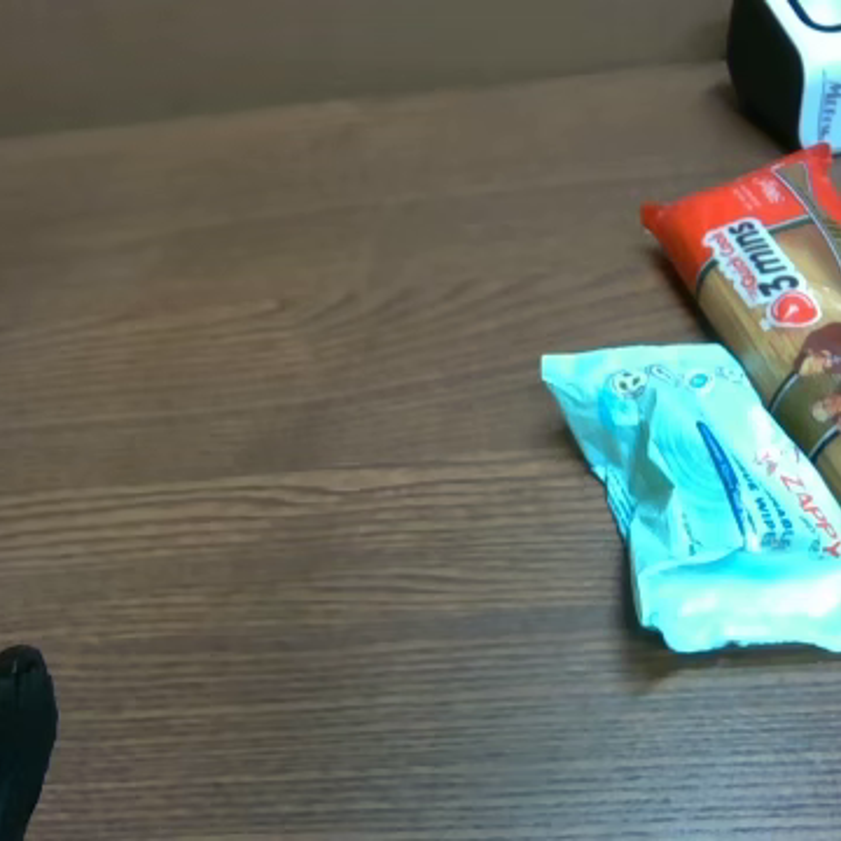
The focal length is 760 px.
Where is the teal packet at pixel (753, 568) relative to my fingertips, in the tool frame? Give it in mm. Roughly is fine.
In the end effector's own frame, reaching the teal packet at pixel (753, 568) takes a move of 98 mm to the right, 71 mm down and 120 mm forward.

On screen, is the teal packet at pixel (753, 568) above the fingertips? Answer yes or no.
Yes.

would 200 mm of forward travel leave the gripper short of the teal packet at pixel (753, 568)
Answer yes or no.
no

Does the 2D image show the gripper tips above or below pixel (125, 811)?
In the 2D image, the gripper tips are above pixel (125, 811).

